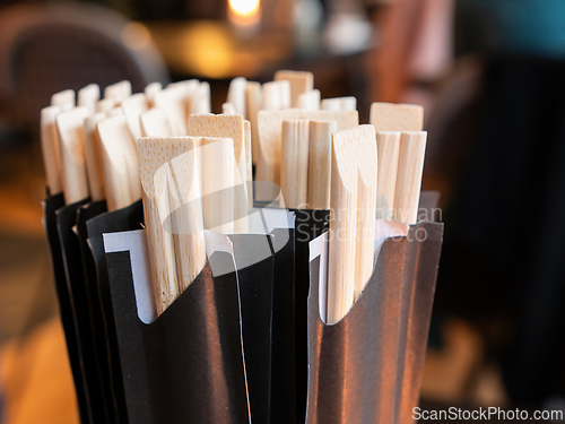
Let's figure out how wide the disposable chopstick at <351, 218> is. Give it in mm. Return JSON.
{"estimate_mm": 13}
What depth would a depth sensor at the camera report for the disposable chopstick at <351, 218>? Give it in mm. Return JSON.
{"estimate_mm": 197}
